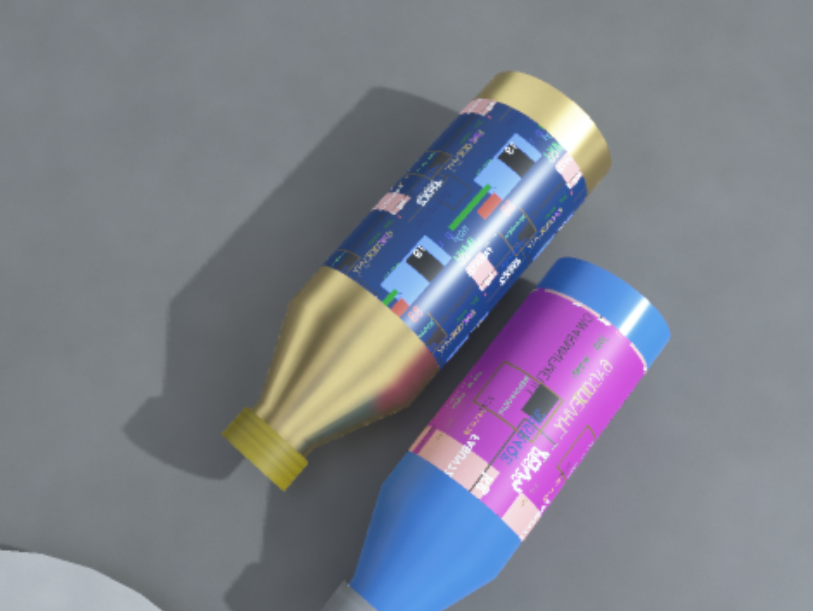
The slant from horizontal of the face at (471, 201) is 3°.
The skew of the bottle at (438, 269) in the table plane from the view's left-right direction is 50°.
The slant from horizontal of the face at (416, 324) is 31°.
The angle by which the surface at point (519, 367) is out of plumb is 63°.
